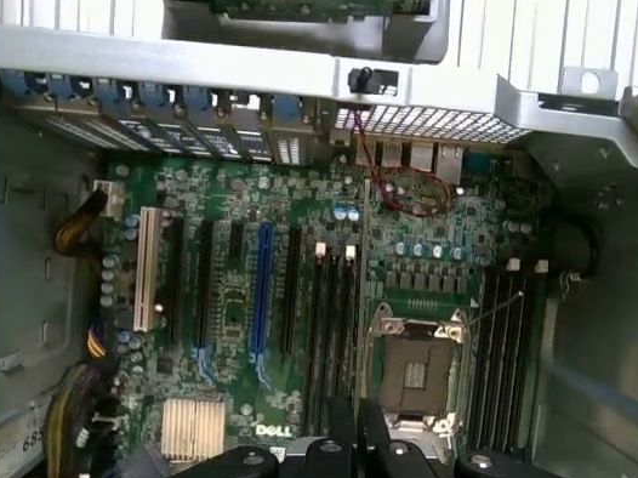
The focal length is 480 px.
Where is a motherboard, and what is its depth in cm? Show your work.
Pixel: (268, 290)
Edge pixels: (100, 311), (524, 302)
Apparent size = sqrt((524 - 100)^2 + (311 - 302)^2) = 424 px
Physical size ≈ 30.6 cm
Distance = focal length * physical size / apparent size = 480 * 30.6 / 424 = 34.6 cm
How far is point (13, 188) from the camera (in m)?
0.244
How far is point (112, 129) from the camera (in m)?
0.262
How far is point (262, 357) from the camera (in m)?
0.341
